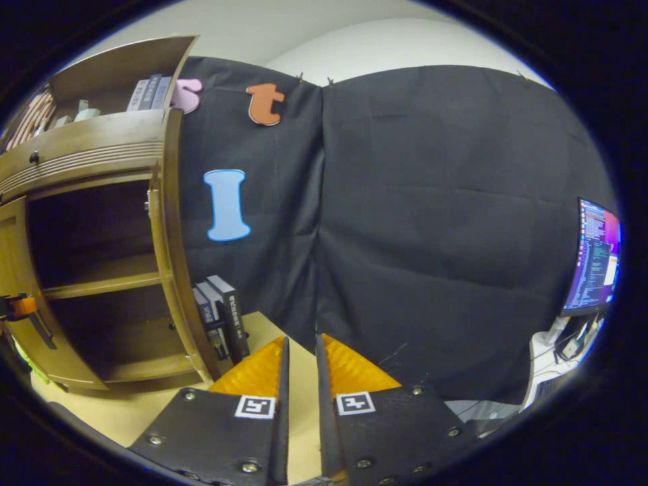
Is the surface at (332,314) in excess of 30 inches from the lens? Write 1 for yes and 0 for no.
1
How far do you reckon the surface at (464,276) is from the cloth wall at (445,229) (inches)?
7.4 inches
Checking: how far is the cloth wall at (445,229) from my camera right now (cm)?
64.5 centimetres
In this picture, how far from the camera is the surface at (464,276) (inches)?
24.1 inches
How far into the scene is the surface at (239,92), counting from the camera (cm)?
68.1 centimetres
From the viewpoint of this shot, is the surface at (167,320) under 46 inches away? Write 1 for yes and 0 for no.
1
